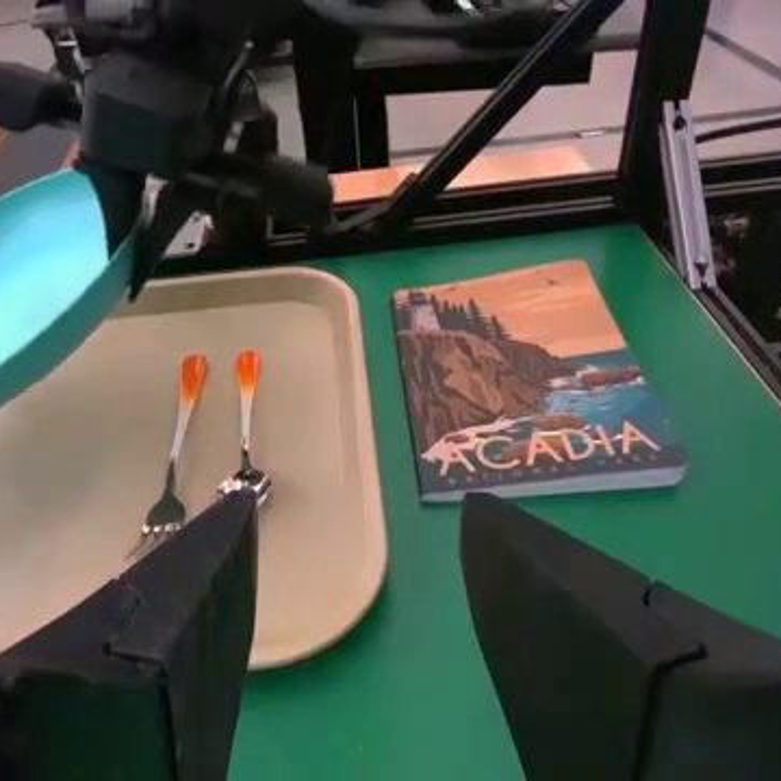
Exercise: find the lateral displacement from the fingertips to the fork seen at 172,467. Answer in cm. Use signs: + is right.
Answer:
-9.3
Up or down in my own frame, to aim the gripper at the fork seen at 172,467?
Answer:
down
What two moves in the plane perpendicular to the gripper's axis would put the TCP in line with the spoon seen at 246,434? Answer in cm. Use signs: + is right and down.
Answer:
(-4.7, 12.9)
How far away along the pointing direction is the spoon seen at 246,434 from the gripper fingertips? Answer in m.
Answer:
0.337
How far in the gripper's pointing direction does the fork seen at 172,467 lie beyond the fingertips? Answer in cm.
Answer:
31.7
